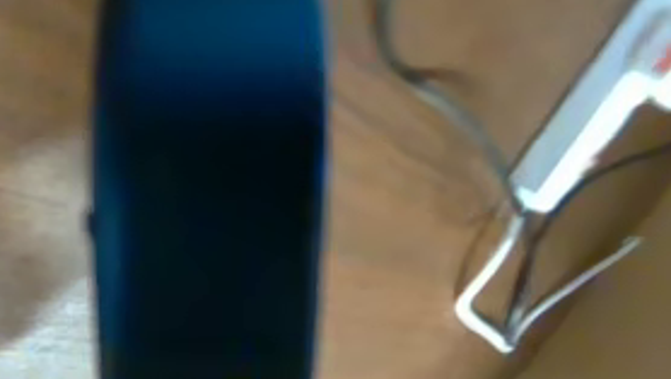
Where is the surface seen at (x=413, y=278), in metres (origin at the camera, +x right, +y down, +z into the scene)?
(0.052, 0.061, 0.551)

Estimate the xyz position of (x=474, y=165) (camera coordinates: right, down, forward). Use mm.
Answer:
(86, -15, 516)

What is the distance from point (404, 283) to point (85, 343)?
0.263 m

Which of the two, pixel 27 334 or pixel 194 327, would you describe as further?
pixel 27 334

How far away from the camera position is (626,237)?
2.949ft

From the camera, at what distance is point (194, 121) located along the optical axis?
0.053 metres

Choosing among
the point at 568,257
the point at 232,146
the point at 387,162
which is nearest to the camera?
the point at 232,146

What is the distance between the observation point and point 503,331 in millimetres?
765

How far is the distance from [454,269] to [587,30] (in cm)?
19.0

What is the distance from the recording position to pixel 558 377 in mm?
913

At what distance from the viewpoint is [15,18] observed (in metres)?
0.224

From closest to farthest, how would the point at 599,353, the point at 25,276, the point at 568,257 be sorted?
the point at 25,276
the point at 568,257
the point at 599,353

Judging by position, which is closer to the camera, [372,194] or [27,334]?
[27,334]

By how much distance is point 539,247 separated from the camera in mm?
703

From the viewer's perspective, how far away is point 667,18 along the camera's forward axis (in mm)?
531

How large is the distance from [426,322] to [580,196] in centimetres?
18.8

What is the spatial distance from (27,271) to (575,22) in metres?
0.364

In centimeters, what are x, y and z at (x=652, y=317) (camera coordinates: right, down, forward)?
(33.1, 13.6, 88.1)

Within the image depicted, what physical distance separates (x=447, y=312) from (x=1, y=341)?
0.407m

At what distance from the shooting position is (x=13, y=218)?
0.265 metres

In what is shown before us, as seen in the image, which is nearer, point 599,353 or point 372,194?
point 372,194

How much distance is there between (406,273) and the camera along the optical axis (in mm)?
538
